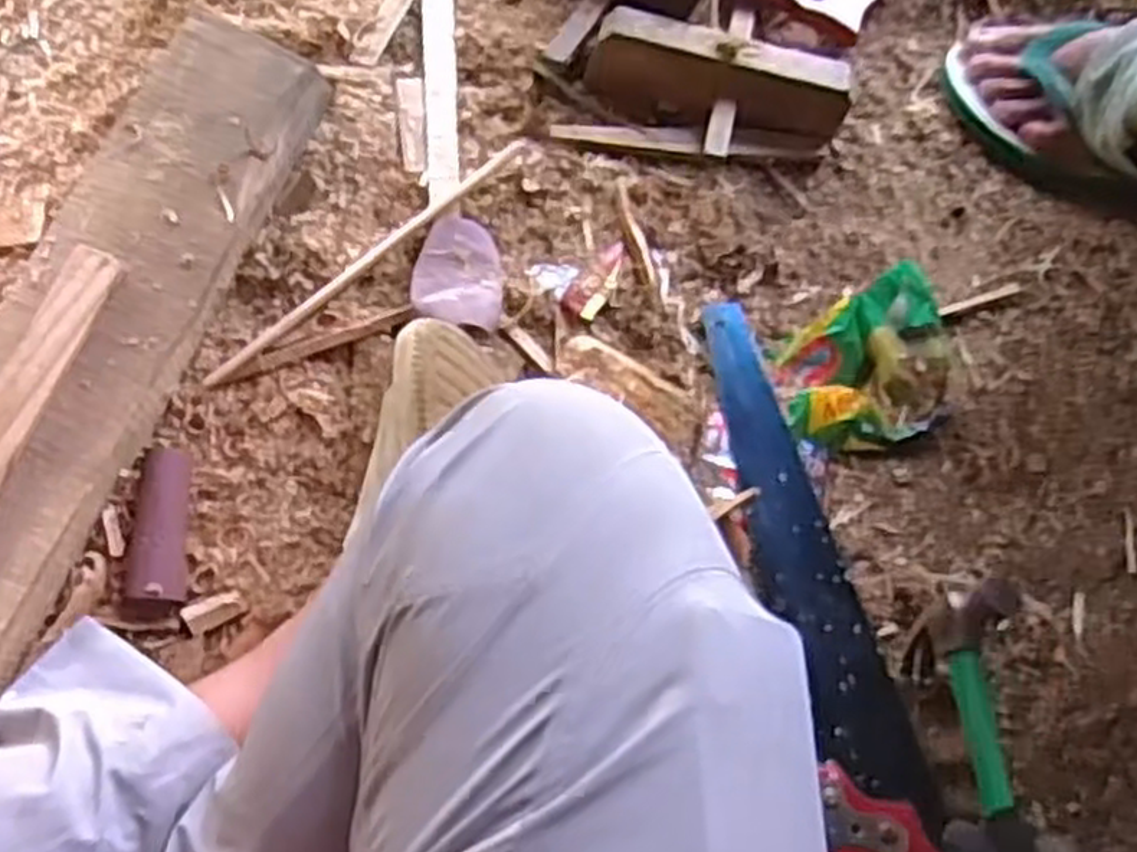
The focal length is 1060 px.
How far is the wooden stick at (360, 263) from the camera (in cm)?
78.1
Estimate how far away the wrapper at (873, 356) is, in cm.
75.4
